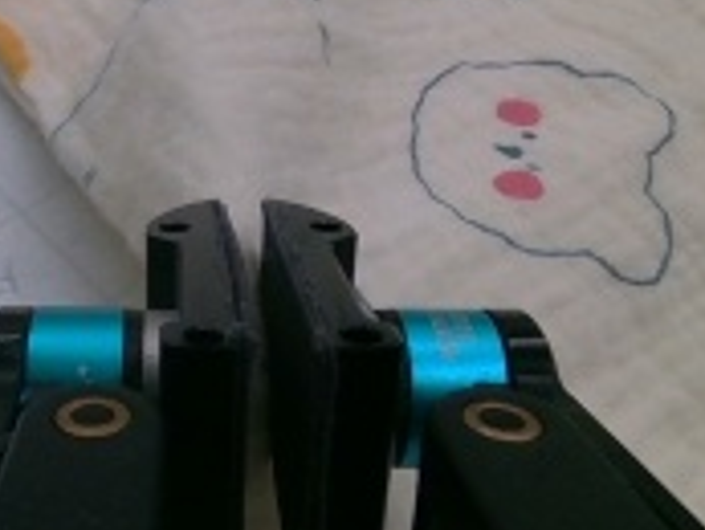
Input: Tell me if the spot at pixel (x=181, y=454) is farther away than the spot at pixel (x=434, y=230). Answer yes or no.
Output: no
Input: camera to the spot at pixel (x=283, y=63) distance pls
Give it in meters. Tell me briefly.
Output: Roughly 0.173 m.
Input: Report the depth value at the spot at pixel (x=625, y=279). Give it in meters. Tell me briefly.
Output: Roughly 0.161 m.
Input: How distant is the spot at pixel (x=429, y=99) from the spot at pixel (x=625, y=279) in meters? Tell me briefly.
Output: Straight line: 0.051 m.
